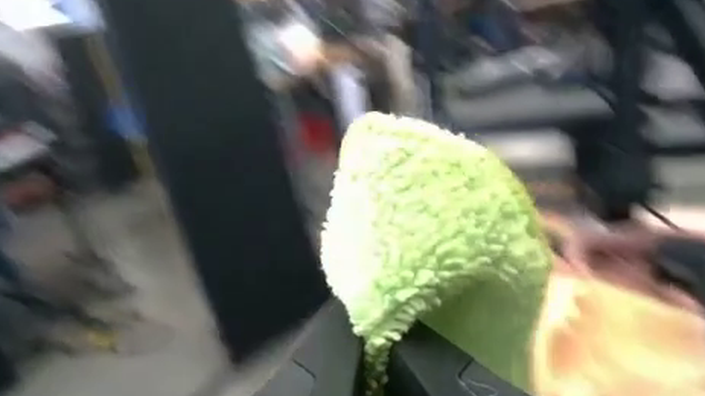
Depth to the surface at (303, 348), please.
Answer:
7.8 cm
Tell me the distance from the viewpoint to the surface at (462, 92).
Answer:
147.2 cm
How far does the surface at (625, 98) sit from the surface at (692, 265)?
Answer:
24.0 cm
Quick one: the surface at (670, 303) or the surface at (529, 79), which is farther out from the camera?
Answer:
The surface at (529, 79)
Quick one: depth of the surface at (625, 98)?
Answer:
68.3 cm
